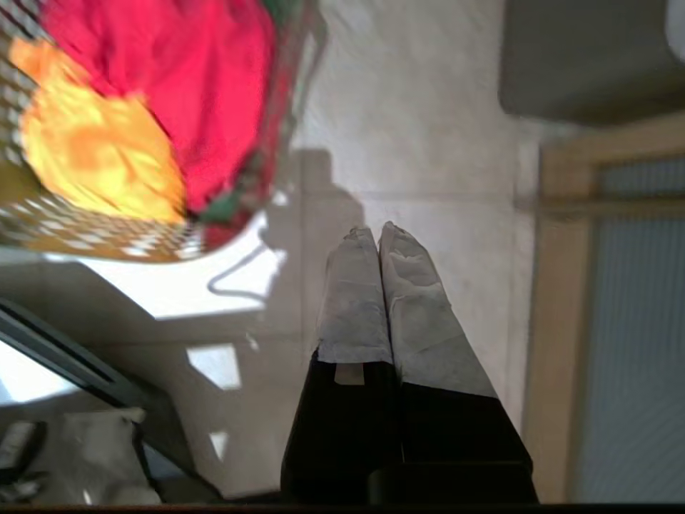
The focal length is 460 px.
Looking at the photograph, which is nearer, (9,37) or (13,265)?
(9,37)

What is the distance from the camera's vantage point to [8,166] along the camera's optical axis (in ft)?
1.42

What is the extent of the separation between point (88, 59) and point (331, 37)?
12.58 inches

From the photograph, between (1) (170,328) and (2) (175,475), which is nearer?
(2) (175,475)

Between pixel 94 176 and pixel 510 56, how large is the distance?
1.867 feet

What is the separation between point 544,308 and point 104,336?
662 millimetres

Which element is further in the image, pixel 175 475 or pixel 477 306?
pixel 477 306

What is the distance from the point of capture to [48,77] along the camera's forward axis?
1.479 feet

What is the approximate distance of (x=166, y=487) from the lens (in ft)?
1.39

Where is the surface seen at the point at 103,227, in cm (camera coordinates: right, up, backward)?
(-22.3, 2.8, -42.4)

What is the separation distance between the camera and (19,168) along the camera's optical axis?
0.45 metres

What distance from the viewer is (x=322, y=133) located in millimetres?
655

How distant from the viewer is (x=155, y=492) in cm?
41.8

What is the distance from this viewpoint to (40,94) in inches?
17.72

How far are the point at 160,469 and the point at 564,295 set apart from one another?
59.2 cm

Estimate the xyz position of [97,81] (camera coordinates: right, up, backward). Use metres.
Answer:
(-0.251, 0.179, -0.463)

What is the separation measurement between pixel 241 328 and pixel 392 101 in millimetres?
397

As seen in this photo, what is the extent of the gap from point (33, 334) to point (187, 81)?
28.0 cm

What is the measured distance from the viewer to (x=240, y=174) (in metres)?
0.53

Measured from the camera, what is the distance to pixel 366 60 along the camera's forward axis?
0.65 m

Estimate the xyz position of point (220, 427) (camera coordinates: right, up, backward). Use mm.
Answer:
(-181, -254, -677)
